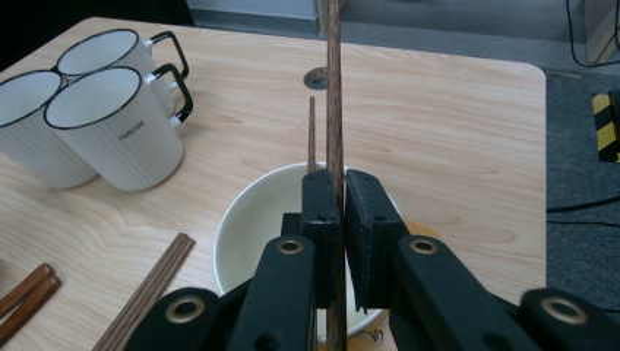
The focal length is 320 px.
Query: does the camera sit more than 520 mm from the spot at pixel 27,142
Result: Nope.
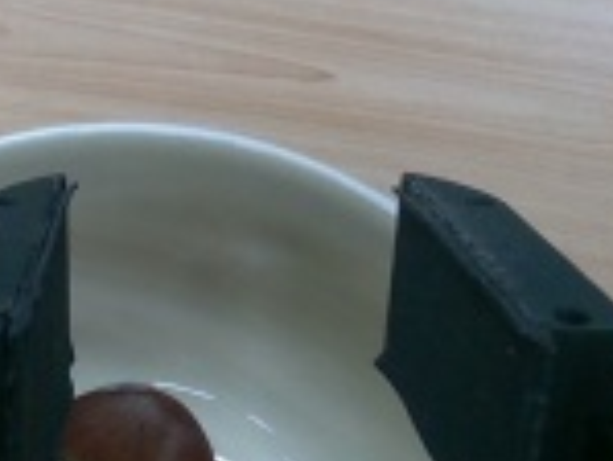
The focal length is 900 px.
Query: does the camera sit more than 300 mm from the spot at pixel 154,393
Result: Nope.
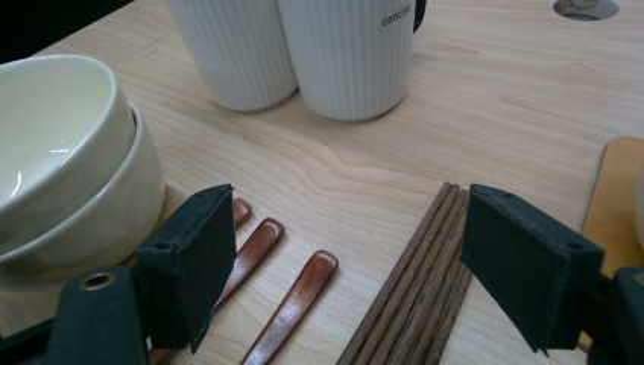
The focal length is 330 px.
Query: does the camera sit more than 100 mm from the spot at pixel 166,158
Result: Yep.
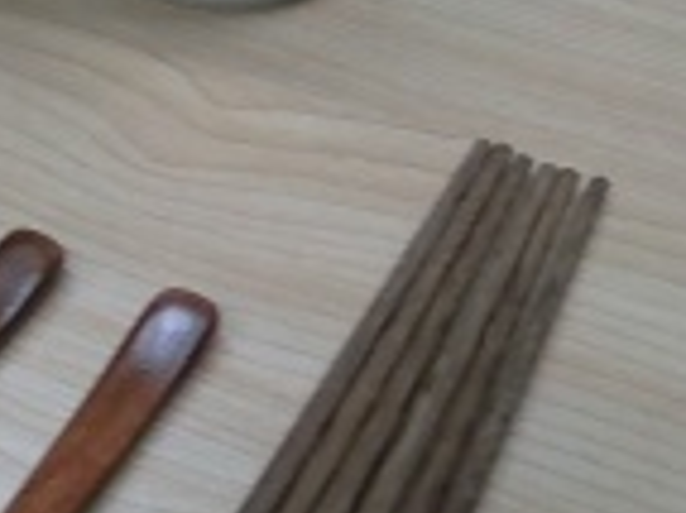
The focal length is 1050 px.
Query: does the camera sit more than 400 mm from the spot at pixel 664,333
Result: Nope.
